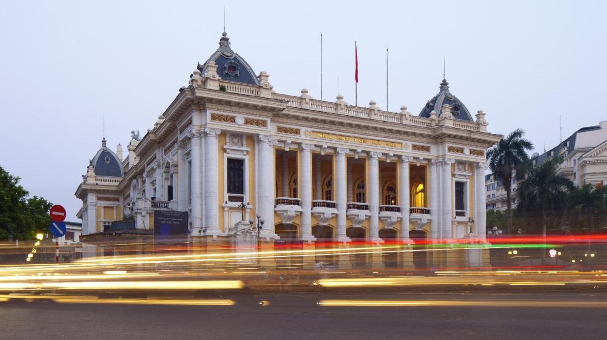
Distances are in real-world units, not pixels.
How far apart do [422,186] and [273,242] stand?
1577 cm

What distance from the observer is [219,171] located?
41.0 m

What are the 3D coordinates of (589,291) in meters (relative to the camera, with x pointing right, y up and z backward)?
(10.03, -4.26, -25.85)

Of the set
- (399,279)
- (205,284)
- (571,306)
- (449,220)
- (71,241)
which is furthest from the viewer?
(71,241)

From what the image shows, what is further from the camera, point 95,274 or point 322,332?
point 95,274

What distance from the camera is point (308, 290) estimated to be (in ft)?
87.6

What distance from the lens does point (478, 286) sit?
28642 millimetres

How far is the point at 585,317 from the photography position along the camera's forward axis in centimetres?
1421

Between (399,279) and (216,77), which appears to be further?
(216,77)

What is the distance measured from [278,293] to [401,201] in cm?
2471

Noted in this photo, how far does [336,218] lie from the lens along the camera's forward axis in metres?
46.6

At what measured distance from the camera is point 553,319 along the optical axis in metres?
14.0

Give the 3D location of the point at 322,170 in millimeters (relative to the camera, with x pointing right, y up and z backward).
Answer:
(1329, -31, -50289)

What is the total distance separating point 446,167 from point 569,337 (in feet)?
131

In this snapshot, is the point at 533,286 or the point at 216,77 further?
the point at 216,77

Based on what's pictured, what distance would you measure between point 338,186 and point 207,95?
436 inches

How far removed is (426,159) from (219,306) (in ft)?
112

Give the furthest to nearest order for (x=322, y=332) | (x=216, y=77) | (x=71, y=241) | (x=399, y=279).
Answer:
1. (x=71, y=241)
2. (x=216, y=77)
3. (x=399, y=279)
4. (x=322, y=332)

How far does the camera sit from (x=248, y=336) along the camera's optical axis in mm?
11159

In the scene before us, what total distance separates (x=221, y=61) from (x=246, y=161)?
258 inches

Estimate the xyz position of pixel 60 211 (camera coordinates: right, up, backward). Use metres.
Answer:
(-7.93, -1.34, -23.99)

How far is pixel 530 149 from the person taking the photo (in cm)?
6142

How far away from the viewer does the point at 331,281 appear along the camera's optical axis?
27.8 metres
